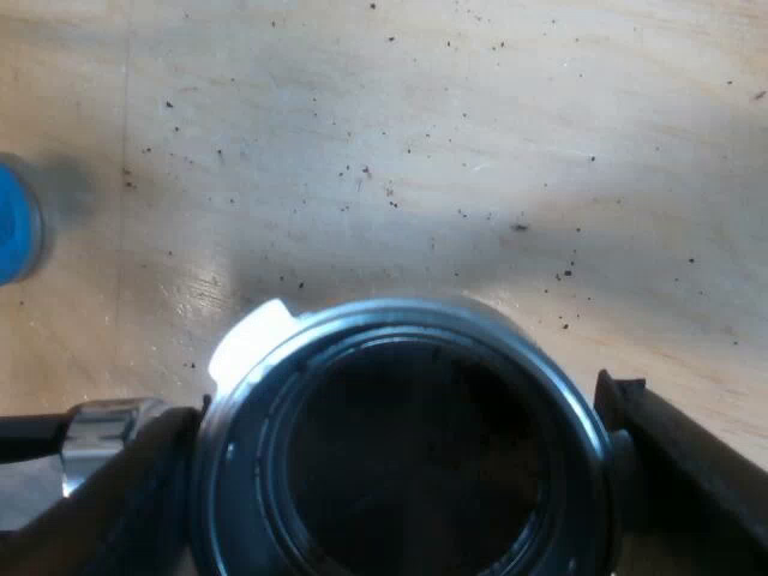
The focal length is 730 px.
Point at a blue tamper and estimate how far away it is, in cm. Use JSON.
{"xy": [12, 222], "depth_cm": 27.6}
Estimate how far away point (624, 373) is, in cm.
21.7
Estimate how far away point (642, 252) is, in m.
0.211
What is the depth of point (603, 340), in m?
0.218
